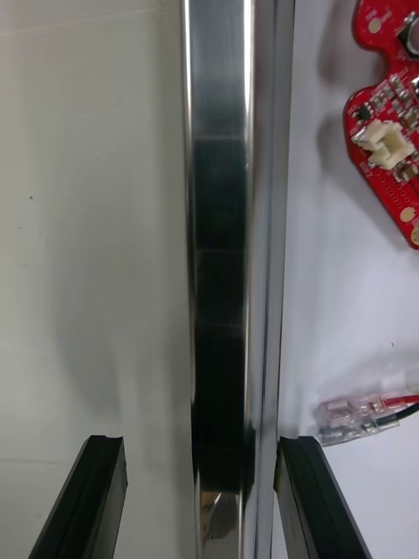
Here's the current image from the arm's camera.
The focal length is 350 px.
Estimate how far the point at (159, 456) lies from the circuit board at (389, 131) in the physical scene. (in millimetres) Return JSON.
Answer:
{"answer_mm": 113}
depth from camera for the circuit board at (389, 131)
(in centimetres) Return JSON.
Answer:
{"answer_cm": 6.5}
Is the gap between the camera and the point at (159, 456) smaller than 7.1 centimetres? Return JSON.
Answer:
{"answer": false}
